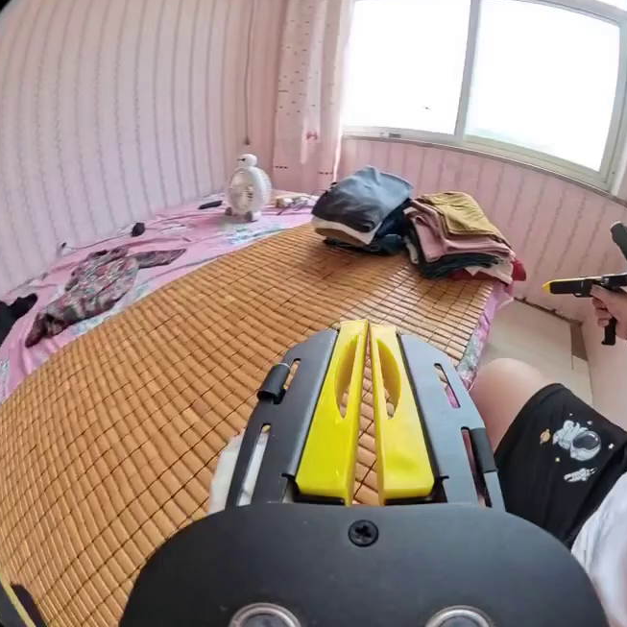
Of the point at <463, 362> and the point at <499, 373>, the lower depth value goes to the point at <499, 373>.
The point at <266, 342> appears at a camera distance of 550mm.
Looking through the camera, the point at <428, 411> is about 74mm away.
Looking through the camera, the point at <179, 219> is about 1331mm away.
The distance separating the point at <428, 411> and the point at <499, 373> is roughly 409mm.
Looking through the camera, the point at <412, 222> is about 796mm away.
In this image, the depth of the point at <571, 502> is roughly 146mm.
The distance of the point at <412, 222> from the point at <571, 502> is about 819mm.
